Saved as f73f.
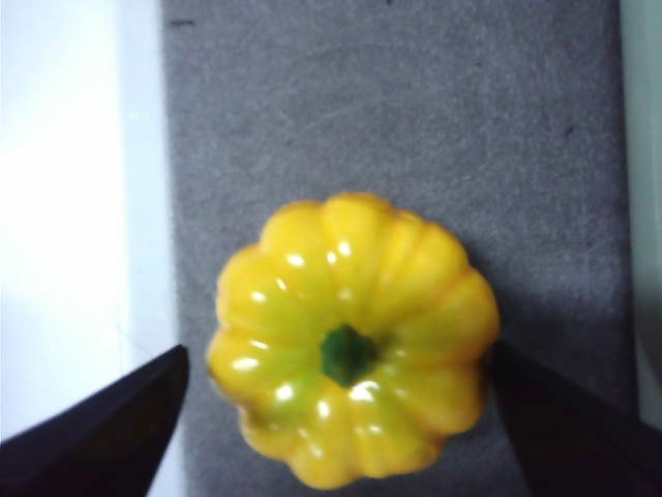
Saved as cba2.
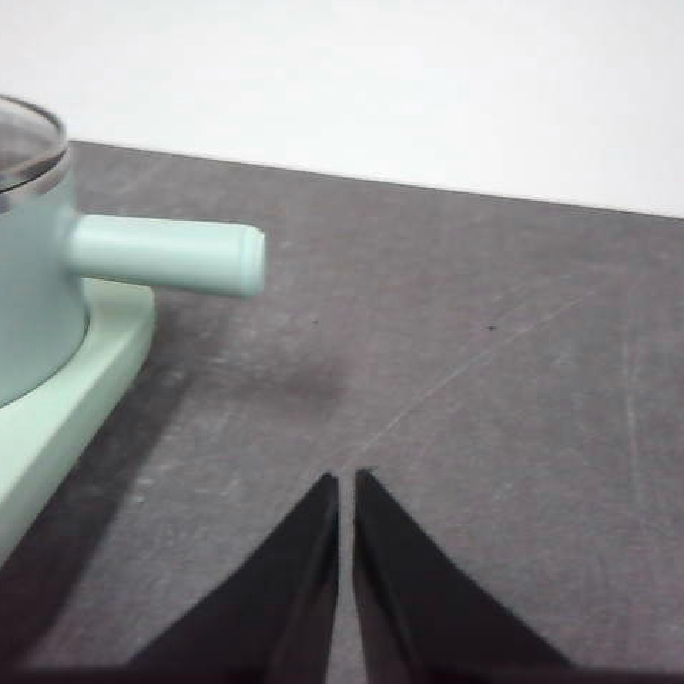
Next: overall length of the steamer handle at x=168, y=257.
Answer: 3.2 inches.
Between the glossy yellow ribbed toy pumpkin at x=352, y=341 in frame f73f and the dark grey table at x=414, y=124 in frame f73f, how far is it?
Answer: 3.5 inches.
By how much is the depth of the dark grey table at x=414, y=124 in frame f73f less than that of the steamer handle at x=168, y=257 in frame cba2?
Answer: 3.9 inches.
